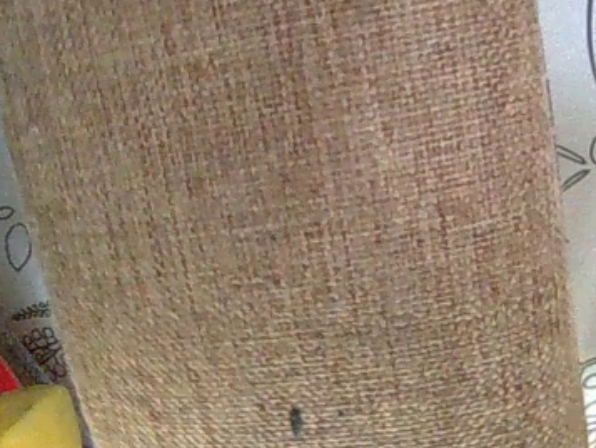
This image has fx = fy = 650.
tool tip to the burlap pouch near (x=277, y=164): 41 mm
